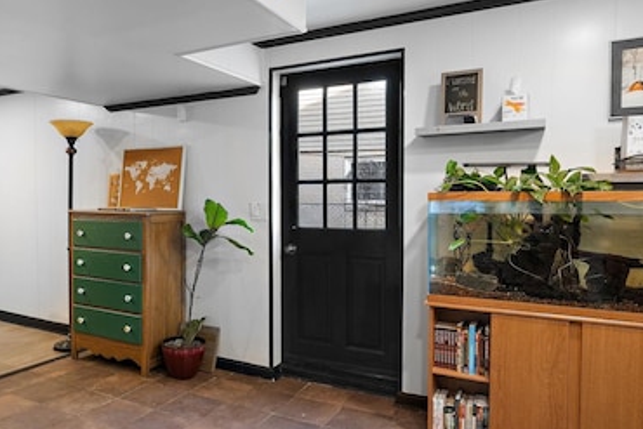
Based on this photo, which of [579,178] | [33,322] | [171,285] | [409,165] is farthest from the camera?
[33,322]

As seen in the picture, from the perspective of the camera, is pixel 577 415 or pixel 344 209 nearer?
pixel 577 415

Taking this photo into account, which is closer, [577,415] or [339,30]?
[577,415]

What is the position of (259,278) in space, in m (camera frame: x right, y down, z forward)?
(-0.47, 0.48, 3.63)

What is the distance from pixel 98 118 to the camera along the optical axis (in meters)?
4.33

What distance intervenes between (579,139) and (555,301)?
0.89m

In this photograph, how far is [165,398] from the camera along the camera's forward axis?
316 centimetres

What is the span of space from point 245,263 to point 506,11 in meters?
2.32

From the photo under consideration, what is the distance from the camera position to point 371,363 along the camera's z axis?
3476 mm

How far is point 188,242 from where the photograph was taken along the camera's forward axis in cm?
394

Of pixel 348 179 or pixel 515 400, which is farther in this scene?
pixel 348 179

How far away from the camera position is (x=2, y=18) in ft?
7.06

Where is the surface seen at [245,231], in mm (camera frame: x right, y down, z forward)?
(-580, 130, 3662)

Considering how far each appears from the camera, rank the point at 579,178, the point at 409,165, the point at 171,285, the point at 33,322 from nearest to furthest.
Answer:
the point at 579,178, the point at 409,165, the point at 171,285, the point at 33,322

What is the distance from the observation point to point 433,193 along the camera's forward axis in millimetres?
2682

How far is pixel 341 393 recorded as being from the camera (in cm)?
341

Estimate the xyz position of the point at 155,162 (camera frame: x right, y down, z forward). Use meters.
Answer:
(-1.40, -0.44, 4.02)

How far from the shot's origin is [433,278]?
2.79m

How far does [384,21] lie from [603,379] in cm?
230

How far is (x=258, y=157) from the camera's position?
362 cm

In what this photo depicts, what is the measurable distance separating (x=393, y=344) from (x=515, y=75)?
182 centimetres

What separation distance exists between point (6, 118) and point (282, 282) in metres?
3.48

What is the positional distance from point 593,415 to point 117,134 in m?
3.93
